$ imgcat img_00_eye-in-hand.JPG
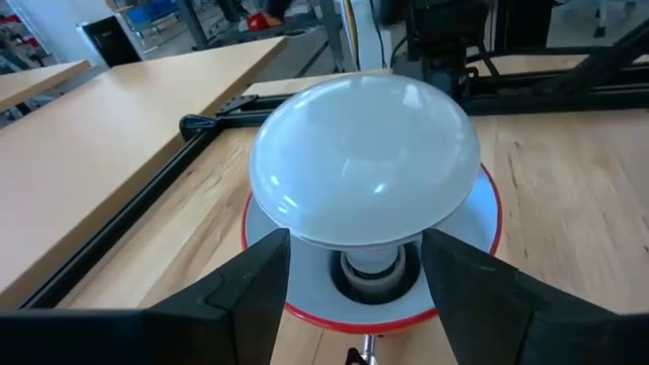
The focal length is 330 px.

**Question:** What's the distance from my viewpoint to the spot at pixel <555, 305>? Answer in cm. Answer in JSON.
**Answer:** {"estimate_cm": 5.9}

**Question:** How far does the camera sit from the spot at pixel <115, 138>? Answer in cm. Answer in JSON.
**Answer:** {"estimate_cm": 66.0}

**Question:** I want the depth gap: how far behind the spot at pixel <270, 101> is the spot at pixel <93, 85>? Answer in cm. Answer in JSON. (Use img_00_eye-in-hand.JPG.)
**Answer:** {"estimate_cm": 50.2}

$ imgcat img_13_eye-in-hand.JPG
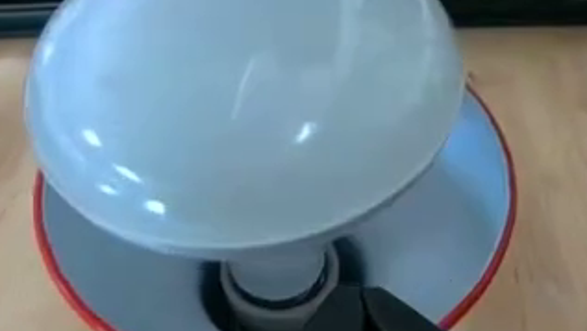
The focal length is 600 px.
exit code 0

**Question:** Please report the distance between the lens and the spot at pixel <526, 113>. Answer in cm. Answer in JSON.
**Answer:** {"estimate_cm": 37.6}

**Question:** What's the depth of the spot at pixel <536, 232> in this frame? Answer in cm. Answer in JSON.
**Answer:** {"estimate_cm": 30.3}

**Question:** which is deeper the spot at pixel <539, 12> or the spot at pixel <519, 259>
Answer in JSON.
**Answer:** {"estimate": "spot at pixel <539, 12>"}

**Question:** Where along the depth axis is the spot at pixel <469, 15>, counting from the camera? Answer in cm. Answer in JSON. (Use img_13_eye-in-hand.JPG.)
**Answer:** {"estimate_cm": 45.5}

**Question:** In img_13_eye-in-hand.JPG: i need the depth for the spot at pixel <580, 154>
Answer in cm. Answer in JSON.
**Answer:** {"estimate_cm": 34.3}

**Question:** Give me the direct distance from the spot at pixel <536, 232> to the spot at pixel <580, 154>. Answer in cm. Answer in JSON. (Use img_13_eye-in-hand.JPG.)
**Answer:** {"estimate_cm": 7.1}

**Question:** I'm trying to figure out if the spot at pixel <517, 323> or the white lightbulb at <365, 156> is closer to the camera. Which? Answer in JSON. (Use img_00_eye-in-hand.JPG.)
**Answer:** {"estimate": "spot at pixel <517, 323>"}

